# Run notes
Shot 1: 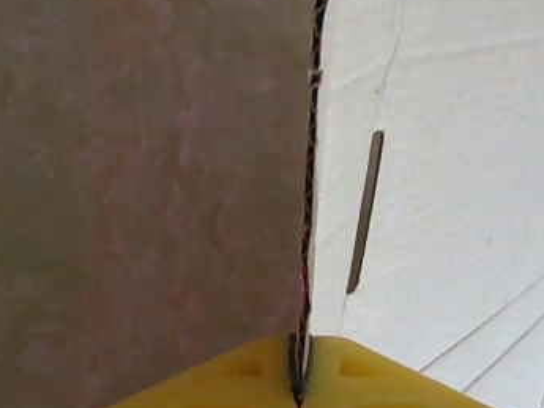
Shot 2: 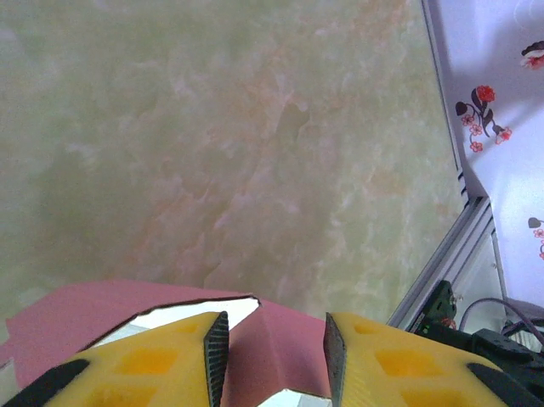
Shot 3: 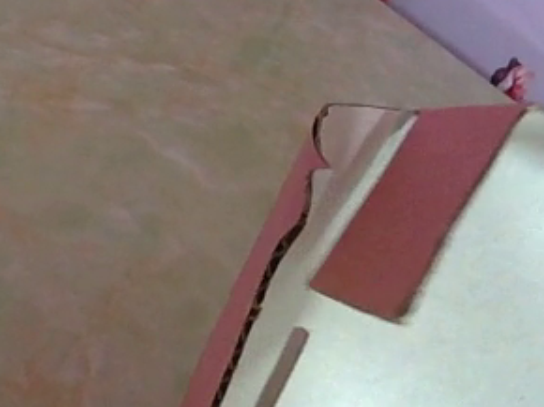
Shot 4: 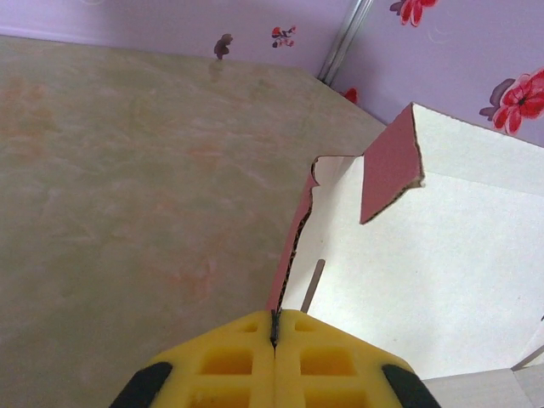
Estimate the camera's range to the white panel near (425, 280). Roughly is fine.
157 millimetres.
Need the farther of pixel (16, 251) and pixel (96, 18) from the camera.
Pixel (96, 18).
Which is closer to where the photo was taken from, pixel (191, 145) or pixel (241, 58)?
Pixel (191, 145).
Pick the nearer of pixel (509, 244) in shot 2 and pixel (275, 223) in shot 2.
Pixel (275, 223) in shot 2.
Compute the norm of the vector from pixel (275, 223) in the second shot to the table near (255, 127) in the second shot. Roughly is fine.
84 millimetres.
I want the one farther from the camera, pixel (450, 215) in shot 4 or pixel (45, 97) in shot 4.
Pixel (45, 97) in shot 4.
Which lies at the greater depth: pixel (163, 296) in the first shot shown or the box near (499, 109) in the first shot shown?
Pixel (163, 296) in the first shot shown.
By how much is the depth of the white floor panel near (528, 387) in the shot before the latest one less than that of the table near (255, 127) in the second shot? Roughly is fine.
118 millimetres.
